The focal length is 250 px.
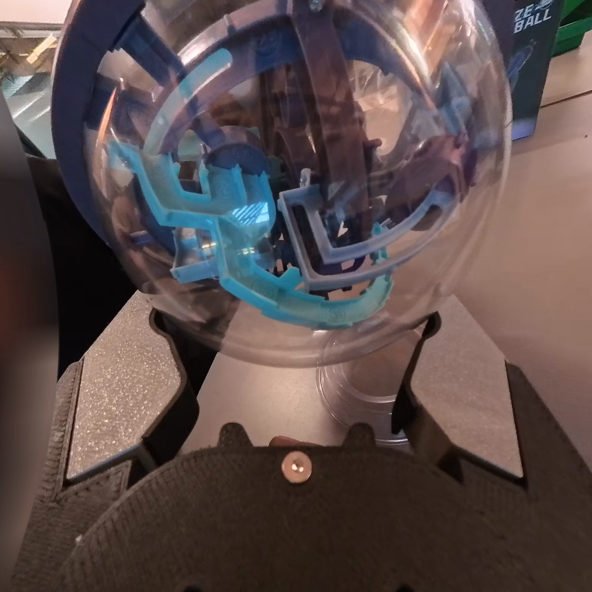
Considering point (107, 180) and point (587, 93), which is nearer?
point (107, 180)

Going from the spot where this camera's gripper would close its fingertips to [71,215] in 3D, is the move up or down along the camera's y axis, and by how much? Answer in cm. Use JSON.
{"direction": "up", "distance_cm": 7.7}

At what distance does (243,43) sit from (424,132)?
53mm

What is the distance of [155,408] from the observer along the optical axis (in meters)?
0.064

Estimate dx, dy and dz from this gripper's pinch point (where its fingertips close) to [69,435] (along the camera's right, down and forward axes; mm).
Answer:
(-53, 47, -94)

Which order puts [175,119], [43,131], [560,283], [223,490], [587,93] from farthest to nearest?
[43,131]
[587,93]
[560,283]
[175,119]
[223,490]

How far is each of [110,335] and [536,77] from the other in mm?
562

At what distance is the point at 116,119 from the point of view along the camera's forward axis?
2.83 inches

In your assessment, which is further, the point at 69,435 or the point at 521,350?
the point at 521,350

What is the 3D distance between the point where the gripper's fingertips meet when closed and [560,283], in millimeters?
224

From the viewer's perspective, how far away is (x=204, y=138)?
0.070 metres

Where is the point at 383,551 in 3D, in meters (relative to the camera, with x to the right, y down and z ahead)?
(0.014, 0.041, 0.040)

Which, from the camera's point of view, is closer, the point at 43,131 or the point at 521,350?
the point at 521,350

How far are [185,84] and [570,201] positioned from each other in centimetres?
37.7

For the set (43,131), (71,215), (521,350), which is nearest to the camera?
(521,350)

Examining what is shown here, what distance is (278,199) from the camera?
7.2 centimetres

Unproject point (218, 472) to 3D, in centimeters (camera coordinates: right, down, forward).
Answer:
(-1.5, 3.5, 4.9)

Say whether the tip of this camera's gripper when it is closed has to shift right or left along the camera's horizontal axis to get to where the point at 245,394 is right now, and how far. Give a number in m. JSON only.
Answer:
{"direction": "left", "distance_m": 0.048}

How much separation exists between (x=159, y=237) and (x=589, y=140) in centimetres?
52.4

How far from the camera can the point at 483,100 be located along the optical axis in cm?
7.0

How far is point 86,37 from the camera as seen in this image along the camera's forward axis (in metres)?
0.061

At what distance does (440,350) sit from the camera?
83mm

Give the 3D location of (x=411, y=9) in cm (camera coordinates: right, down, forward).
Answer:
(3.0, -7.5, 6.5)

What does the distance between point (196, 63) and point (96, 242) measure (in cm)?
30.9

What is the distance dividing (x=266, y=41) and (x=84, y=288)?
306mm

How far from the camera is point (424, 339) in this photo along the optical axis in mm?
91

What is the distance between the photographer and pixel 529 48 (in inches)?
12.65
